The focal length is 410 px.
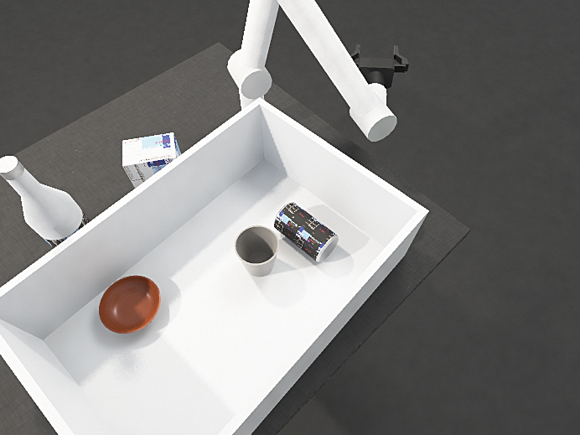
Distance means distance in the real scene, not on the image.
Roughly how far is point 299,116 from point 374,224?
0.377 m

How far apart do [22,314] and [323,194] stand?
1.920 feet

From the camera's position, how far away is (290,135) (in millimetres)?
808

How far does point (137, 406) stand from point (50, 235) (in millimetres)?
317

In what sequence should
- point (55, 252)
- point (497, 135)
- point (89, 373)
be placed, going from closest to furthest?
point (55, 252)
point (89, 373)
point (497, 135)

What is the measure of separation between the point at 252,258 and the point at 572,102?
2.155 m

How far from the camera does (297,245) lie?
0.811 meters

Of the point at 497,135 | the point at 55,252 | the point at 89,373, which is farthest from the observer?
the point at 497,135

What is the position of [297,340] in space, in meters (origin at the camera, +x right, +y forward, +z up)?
(0.015, 0.733, -0.224)

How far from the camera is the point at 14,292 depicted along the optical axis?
620 millimetres

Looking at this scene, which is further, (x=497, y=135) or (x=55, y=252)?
(x=497, y=135)

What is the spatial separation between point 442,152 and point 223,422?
5.503 ft

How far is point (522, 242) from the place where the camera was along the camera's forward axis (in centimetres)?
170.1

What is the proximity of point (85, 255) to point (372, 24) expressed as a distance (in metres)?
2.334

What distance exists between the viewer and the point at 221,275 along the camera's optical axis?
0.801 metres

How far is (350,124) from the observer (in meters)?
2.055

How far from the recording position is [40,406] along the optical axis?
0.525 m

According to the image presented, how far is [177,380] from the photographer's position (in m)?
0.699

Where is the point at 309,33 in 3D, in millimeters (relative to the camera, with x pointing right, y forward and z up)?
(36, 737, 330)

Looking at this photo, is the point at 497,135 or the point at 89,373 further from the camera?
the point at 497,135

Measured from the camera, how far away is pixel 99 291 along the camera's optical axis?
77.7cm

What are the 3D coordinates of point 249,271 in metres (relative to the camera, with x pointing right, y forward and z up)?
(-0.078, 0.784, -0.105)
